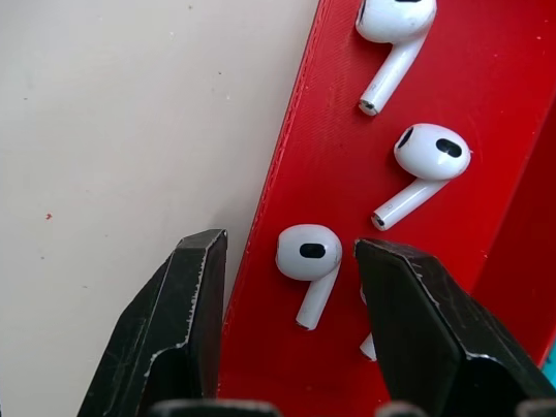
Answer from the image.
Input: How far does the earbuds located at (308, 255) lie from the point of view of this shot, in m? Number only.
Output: 0.098
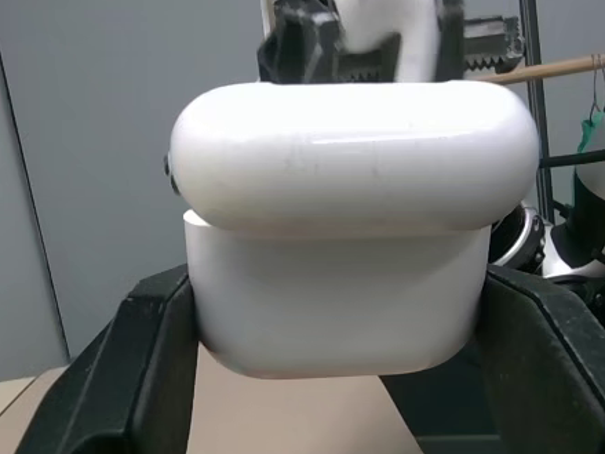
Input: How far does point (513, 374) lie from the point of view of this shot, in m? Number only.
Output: 0.080
